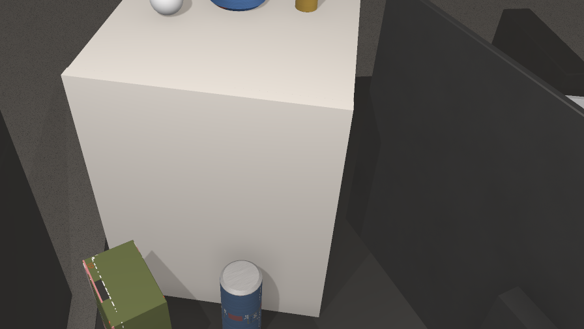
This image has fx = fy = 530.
Find the distance between the spot at pixel x=435, y=25 and the camera. (Unit: mm) Leave out the unit.
Answer: 507
How far away does the can at x=241, y=295 sit from the point where this was shot, in mm? Leave out the unit.
Answer: 648
How far away from the viewer does the spot at pixel x=558, y=51 sit, in mm? Leave out the unit.
Answer: 1753
Estimate the distance from the camera to the spot at pixel x=172, y=19. (Unit: mm) Leave out the unit.
Answer: 638
What's the range from the camera to the spot at pixel x=88, y=73, in mm? Leave out the unit.
Answer: 545
What's the difference between how far the spot at pixel x=210, y=317 is and how far the spot at pixel x=88, y=131 is from the camera, in mm? Leave out the unit.
Answer: 180
